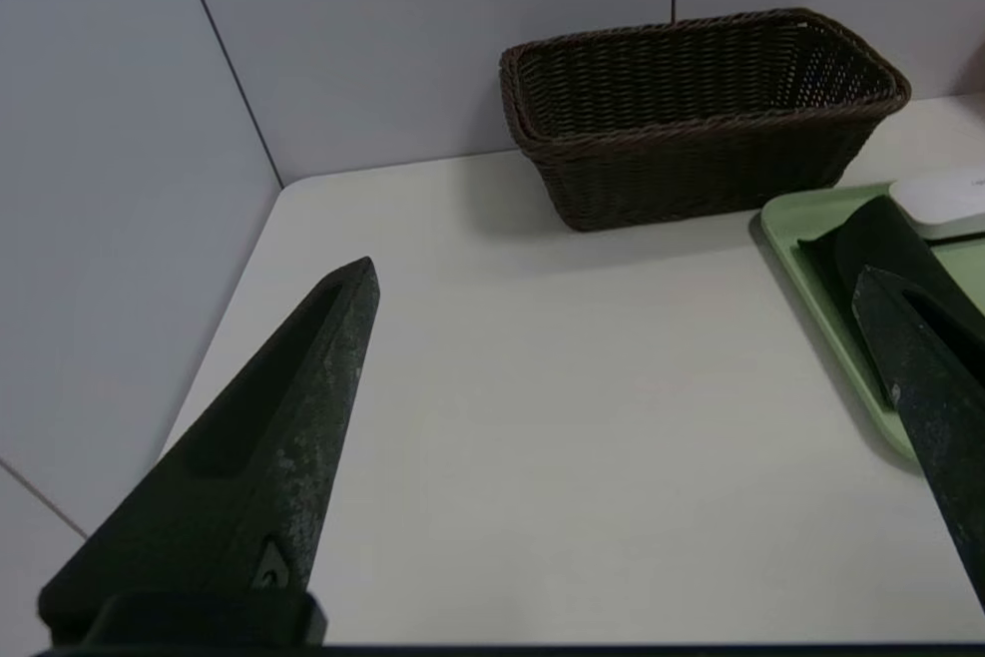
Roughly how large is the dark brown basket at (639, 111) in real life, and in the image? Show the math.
Physical size ≈ 28.4 cm
Edge pixels: (515, 140), (909, 90)
Size in the image = √((909 - 515)² + (140 - 90)²) = 397 px
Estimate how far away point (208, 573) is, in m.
0.061
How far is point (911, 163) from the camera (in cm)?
57.2
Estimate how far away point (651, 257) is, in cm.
50.2
